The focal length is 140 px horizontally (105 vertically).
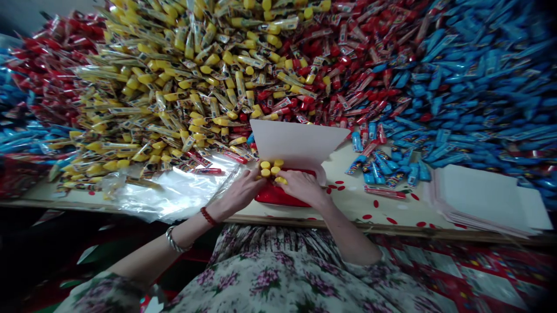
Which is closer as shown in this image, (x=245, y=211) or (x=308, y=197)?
(x=308, y=197)

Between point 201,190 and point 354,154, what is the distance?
0.577m

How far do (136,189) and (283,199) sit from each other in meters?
0.514

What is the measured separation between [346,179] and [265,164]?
0.297 meters

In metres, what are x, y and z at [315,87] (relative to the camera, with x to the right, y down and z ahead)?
(0.171, -0.358, 0.535)

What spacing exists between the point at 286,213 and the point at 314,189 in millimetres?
202

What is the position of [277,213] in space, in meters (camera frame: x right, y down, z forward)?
(0.015, 0.229, 0.414)

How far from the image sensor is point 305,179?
11.64 inches

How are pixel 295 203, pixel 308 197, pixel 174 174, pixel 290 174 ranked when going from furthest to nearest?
1. pixel 174 174
2. pixel 295 203
3. pixel 290 174
4. pixel 308 197

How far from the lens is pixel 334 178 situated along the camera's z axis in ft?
1.559

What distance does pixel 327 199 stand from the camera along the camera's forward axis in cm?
26.9

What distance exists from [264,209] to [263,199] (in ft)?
0.141

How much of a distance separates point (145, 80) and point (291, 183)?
2.077 feet

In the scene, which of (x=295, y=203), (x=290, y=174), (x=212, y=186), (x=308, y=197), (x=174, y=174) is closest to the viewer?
(x=308, y=197)

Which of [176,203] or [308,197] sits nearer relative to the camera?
[308,197]

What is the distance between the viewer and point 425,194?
17.24 inches

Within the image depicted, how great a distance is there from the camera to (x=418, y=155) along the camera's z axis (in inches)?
19.81

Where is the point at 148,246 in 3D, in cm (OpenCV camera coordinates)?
(-20.7, 20.0, 22.7)

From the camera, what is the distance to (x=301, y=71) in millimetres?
490

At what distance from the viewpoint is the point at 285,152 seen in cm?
32.7

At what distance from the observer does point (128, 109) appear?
462 mm

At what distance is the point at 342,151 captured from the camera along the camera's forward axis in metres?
0.531
